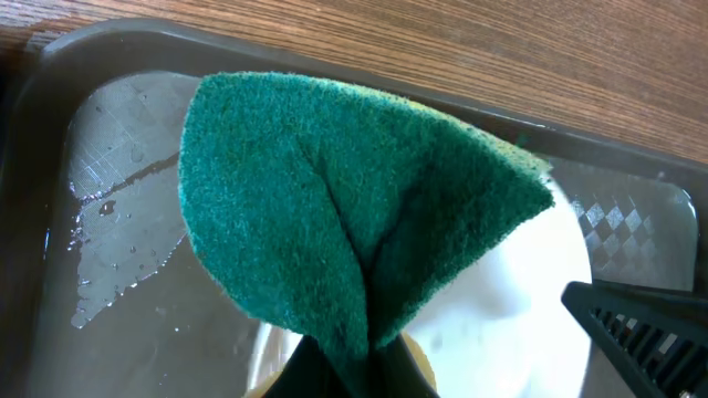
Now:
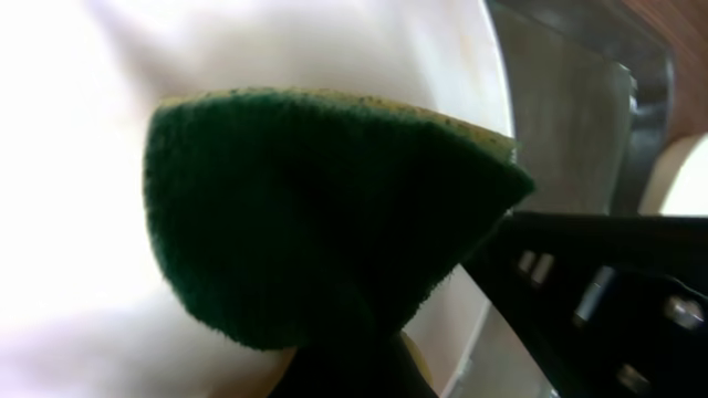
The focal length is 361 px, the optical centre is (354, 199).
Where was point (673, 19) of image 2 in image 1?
out of view
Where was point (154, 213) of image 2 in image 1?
moved
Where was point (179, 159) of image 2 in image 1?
moved
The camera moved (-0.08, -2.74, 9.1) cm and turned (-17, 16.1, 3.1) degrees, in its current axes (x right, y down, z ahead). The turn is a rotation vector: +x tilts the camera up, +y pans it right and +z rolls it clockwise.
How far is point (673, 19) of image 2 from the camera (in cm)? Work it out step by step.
Same point in image 1: out of view, so can't triangulate
Depth by eye ≈ 22.2 cm
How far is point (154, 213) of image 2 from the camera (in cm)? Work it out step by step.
Same point in image 1: it moved, so can't triangulate
Depth by eye ≈ 7.6 cm
